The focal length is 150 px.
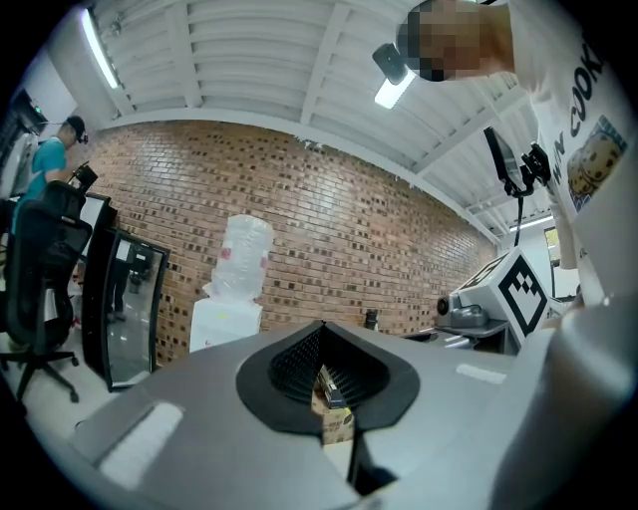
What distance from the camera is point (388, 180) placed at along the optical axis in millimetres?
1543

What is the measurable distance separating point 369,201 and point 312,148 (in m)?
0.778

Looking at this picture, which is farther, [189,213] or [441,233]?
[441,233]

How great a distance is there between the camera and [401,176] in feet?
5.378

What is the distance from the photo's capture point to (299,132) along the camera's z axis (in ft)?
4.353

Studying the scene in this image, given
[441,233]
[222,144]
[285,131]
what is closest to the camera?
[222,144]

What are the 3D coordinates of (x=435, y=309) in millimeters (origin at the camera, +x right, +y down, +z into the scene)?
(1330, 665, 1438)

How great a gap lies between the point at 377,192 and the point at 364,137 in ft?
2.771

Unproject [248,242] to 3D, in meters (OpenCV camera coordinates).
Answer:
(-0.343, -0.046, 0.676)

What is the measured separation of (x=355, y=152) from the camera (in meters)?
1.482

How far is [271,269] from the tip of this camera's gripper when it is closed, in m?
0.992

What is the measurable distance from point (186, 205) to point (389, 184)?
1964mm

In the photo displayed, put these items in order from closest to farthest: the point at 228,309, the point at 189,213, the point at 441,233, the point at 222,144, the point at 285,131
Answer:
the point at 228,309 → the point at 189,213 → the point at 222,144 → the point at 285,131 → the point at 441,233

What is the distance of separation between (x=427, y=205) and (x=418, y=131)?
0.948 metres

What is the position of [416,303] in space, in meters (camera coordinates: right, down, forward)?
(0.987, 0.530, 1.358)

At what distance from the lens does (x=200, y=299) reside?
2.803 feet

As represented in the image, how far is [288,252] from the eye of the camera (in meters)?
1.089

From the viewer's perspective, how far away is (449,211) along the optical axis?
1884 mm

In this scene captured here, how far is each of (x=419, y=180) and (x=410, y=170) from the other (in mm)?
188

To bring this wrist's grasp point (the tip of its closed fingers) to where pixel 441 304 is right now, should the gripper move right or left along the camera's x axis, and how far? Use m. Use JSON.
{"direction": "right", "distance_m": 0.134}

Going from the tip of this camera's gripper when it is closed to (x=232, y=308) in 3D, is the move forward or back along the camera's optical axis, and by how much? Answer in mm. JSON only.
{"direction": "forward", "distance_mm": 468}

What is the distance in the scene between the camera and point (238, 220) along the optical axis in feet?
2.250

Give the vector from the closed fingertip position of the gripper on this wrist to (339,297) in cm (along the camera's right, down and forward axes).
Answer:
(13.9, 30.0, 103.0)

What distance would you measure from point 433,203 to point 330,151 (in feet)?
5.107

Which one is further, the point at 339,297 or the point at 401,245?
the point at 401,245

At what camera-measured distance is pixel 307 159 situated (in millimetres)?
1285
